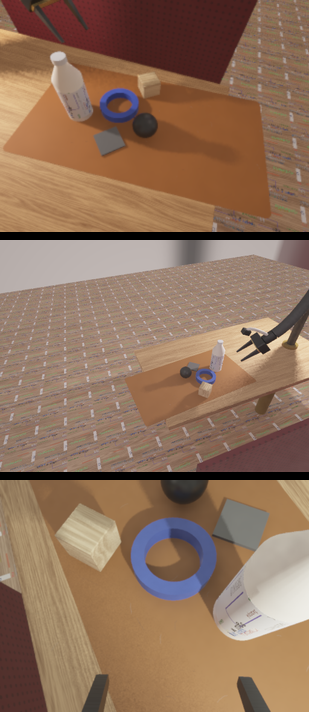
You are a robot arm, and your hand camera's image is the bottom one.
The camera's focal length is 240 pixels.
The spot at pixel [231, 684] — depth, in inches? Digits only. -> 11.0
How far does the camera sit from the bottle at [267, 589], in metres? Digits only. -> 0.167
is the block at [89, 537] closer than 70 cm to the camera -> yes
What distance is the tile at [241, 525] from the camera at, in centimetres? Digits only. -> 33.8
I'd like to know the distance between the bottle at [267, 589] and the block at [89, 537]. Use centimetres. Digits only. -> 20.5
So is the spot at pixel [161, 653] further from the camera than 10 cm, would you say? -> yes
